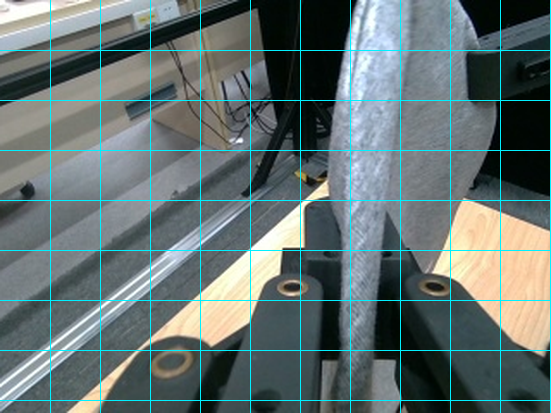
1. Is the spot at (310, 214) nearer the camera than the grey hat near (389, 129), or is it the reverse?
grey hat near (389, 129)
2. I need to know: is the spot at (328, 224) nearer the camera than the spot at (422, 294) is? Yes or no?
No
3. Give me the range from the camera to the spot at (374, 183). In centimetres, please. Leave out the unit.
7.6
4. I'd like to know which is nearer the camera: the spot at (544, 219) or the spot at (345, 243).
spot at (345, 243)
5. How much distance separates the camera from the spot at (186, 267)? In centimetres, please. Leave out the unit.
129.8
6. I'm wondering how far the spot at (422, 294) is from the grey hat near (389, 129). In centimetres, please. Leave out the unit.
3.4
